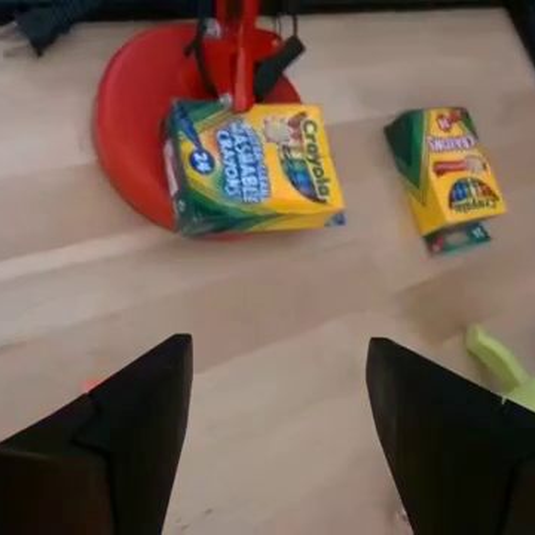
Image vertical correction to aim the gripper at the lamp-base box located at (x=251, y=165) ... up
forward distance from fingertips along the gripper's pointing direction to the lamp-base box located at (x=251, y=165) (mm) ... 188
